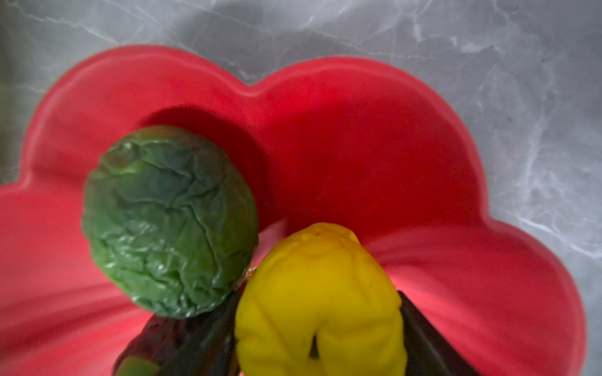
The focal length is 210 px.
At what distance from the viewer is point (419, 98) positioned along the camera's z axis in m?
0.064

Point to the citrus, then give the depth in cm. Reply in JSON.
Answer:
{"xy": [317, 286], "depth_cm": 6.5}

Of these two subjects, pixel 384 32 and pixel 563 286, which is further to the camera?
pixel 384 32

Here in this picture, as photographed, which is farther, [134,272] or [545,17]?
[545,17]

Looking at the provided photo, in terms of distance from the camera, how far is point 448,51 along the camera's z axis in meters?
0.107

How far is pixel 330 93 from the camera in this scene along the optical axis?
0.069 m

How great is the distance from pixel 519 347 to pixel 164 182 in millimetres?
146

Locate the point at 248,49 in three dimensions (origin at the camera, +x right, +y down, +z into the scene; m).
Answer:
(-0.034, -0.065, 0.110)

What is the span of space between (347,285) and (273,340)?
0.090 feet

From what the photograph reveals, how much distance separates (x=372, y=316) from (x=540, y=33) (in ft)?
0.485

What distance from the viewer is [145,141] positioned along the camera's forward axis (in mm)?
66

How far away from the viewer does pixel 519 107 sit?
4.32 inches

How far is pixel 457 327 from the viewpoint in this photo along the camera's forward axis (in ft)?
0.339

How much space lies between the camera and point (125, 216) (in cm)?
6.1

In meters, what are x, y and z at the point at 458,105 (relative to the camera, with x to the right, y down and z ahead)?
(0.075, -0.037, 0.111)

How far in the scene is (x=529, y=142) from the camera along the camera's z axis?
0.112 m

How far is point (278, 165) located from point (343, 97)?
4.2 centimetres

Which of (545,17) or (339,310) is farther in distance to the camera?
(545,17)
